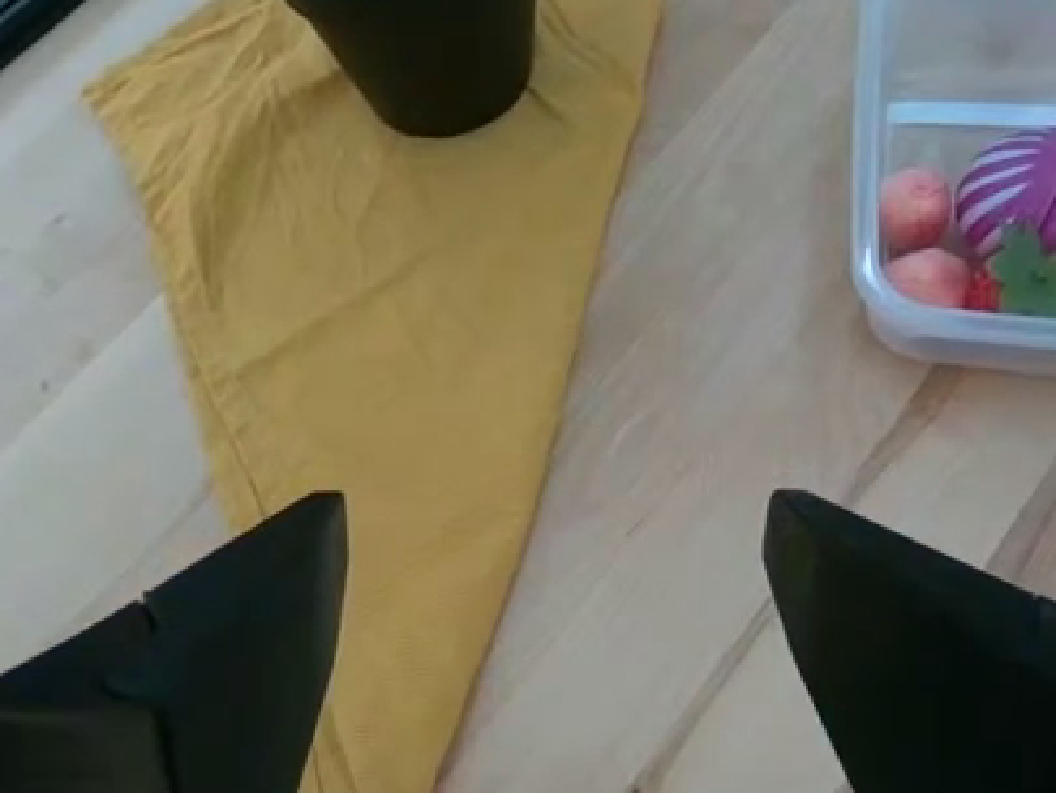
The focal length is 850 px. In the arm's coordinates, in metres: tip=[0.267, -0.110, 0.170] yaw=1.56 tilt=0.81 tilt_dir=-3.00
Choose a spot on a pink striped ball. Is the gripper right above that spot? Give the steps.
Pink striped ball: at (1049, 181)
Spot straight below the gripper: (609, 687)
Gap right in the picture ≈ 0.153 m
Gap up in the picture ≈ 0.148 m
Picture right, in the arm's axes = (cos(yaw), sin(yaw)) = (cos(1.56), sin(1.56)) = (0.011, 1.000)
Picture up, in the arm's axes = (-sin(yaw), cos(yaw)) = (-1.000, 0.011)
Move = gap right * picture right + gap up * picture up = 0.153 * (0.011, 1.000) + 0.148 * (-1.000, 0.011) = (-0.146, 0.155) m
Goal = tip + move = (0.267, -0.110) + (-0.146, 0.155) = (0.121, 0.045) m
Length of the move = sqrt((-0.146)^2 + 0.155^2) = 0.213 m
Lined up (within 0.02 m)? 0.213 >= 0.02, so no
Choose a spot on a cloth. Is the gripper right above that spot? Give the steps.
Cloth: at (379, 254)
Spot straight below the gripper: (609, 687)
Gap right in the picture ≈ -0.086 m
Gap up in the picture ≈ 0.178 m
Picture right, in the arm's axes = (cos(yaw), sin(yaw)) = (cos(1.56), sin(1.56)) = (0.011, 1.000)
Picture up, in the arm's axes = (-sin(yaw), cos(yaw)) = (-1.000, 0.011)
Move = gap right * picture right + gap up * picture up = -0.086 * (0.011, 1.000) + 0.178 * (-1.000, 0.011) = (-0.179, -0.084) m
Goal = tip + move = (0.267, -0.110) + (-0.179, -0.084) = (0.088, -0.194) m
Length of the move = sqrt((-0.179)^2 + (-0.084)^2) = 0.198 m
Lined up (within 0.02 m)? 0.198 >= 0.02, so no
